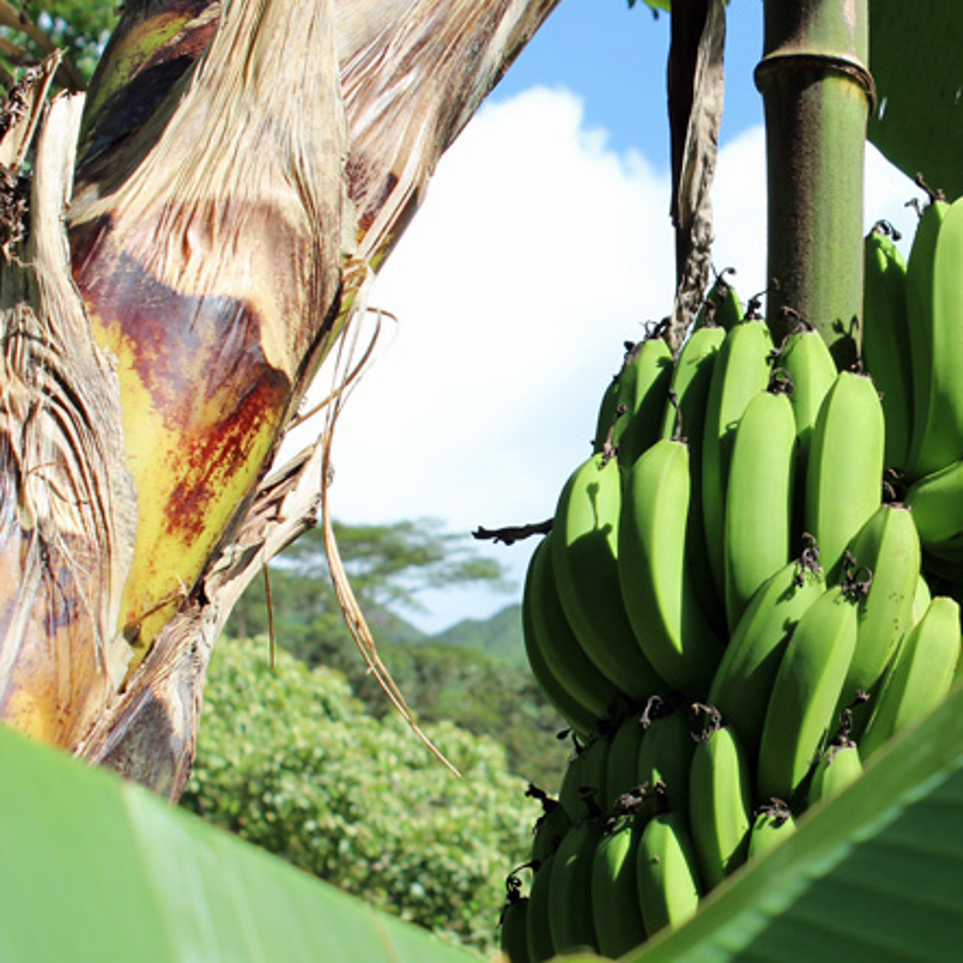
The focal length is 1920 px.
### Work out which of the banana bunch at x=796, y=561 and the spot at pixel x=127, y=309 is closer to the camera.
Pretty sure it's the spot at pixel x=127, y=309.

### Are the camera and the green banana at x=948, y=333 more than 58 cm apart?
Yes

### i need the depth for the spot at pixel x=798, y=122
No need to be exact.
Approximately 119 cm.

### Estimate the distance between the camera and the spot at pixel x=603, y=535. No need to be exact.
Roughly 112 cm from the viewpoint.

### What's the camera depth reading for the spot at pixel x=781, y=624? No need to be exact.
It's 104 cm away.

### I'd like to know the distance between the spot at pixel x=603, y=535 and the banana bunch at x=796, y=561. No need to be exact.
Around 12 cm, point to point.

